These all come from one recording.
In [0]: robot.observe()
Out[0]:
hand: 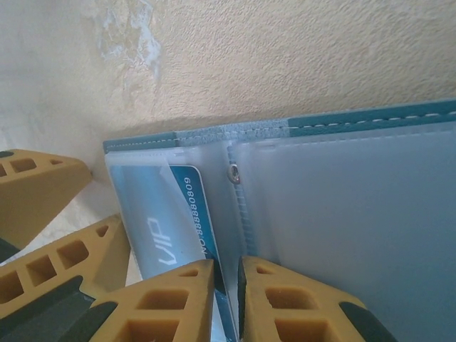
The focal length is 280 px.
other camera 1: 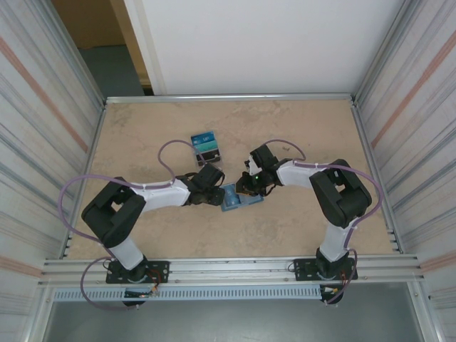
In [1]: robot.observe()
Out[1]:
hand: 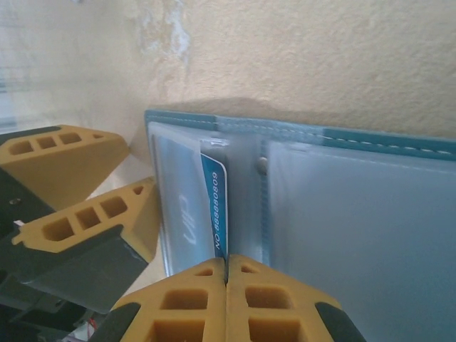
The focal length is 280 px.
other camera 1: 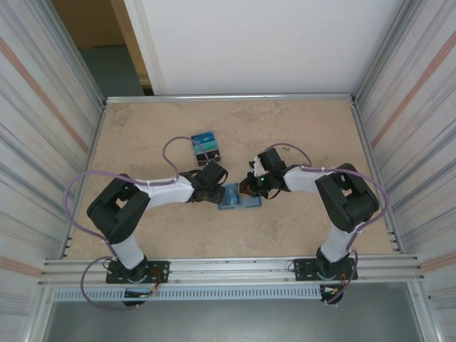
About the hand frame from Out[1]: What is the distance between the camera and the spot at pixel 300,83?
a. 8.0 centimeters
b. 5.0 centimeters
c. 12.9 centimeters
a
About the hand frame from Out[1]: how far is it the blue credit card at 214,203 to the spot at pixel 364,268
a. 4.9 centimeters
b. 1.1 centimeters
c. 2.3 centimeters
a
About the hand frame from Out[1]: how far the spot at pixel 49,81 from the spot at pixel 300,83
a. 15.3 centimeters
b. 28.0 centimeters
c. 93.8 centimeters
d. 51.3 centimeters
b
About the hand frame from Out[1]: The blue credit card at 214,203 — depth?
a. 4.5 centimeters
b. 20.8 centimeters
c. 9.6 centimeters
c
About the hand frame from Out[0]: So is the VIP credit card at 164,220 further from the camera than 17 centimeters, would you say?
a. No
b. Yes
a
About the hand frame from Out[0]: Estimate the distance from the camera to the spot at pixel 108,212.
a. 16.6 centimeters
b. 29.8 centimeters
a
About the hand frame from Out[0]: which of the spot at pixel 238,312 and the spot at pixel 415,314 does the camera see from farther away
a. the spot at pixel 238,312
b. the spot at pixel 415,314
a
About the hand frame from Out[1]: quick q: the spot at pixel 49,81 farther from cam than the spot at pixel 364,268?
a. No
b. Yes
b
